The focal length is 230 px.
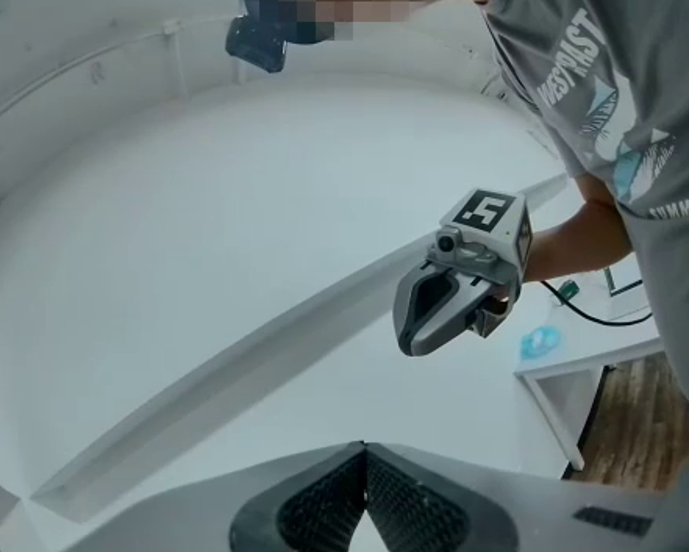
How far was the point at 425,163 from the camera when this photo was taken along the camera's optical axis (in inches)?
43.17

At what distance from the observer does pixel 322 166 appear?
89.3 cm

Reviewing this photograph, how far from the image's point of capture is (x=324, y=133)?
101.9 centimetres

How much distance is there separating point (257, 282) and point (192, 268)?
180 mm

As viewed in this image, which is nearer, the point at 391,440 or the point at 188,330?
the point at 188,330

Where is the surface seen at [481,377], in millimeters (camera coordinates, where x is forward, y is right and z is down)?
(782, 547, 388)

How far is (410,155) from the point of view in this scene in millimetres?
1094

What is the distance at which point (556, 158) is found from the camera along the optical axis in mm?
2180

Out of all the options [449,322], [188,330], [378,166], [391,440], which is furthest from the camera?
[378,166]

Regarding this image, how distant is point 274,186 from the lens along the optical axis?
78.5cm

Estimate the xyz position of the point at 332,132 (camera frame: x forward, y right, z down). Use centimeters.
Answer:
(104.2, -6.4, -66.3)

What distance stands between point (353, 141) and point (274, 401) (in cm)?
108.7

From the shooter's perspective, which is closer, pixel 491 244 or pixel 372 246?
pixel 491 244

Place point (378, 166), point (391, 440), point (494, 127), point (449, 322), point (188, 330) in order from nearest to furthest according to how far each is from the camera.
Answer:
point (449, 322) < point (188, 330) < point (391, 440) < point (378, 166) < point (494, 127)

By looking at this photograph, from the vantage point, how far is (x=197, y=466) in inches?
19.09

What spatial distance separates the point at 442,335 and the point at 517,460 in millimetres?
1057

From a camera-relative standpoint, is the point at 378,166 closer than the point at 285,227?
No

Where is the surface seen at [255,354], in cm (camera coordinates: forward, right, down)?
(66.2, -27.1, 22.6)

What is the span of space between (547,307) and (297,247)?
1.390 m

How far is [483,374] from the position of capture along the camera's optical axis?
0.790 meters

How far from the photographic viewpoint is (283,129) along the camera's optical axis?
98.1 cm

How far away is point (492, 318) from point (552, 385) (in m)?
1.203

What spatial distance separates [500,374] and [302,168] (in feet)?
3.755
